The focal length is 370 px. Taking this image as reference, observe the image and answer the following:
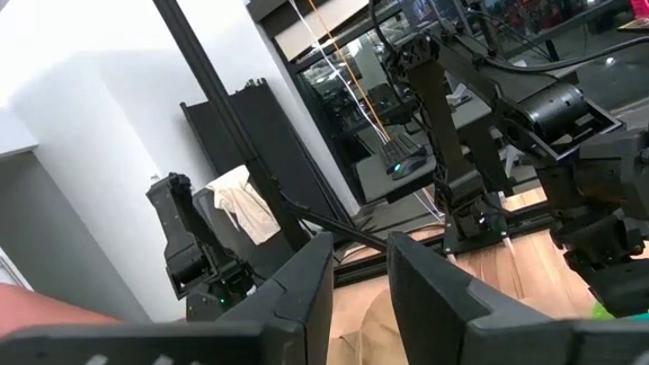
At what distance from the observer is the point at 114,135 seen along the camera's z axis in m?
3.09

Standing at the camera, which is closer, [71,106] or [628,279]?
[628,279]

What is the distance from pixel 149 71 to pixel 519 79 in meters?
3.49

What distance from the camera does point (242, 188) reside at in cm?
203.9

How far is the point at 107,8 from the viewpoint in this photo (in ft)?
10.45

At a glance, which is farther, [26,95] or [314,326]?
[26,95]

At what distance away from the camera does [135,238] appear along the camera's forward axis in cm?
337.2

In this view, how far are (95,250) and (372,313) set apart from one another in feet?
12.33

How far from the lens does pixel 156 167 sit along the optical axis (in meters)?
3.08

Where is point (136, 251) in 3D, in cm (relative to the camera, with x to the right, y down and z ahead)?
(-174.8, 64.6, 341.8)

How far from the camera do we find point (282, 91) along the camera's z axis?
363.3 cm

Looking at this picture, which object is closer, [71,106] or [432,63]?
[432,63]

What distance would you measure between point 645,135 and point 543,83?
0.11m

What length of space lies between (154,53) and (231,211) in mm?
2152

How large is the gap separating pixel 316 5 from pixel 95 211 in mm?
2796

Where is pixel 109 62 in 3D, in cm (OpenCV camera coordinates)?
(-179.8, -100.5, 307.3)

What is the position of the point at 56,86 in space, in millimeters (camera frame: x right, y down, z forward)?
(-2256, -811, 3093)

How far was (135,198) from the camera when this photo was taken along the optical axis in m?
3.23

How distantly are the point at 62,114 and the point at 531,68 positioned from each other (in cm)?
375.3

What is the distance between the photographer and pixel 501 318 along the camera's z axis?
5.8 centimetres

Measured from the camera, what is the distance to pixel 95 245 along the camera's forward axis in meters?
3.57

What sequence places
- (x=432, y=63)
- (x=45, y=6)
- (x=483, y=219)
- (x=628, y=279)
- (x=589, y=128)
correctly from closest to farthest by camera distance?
1. (x=628, y=279)
2. (x=589, y=128)
3. (x=432, y=63)
4. (x=483, y=219)
5. (x=45, y=6)

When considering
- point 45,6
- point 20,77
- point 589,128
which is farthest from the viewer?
point 20,77
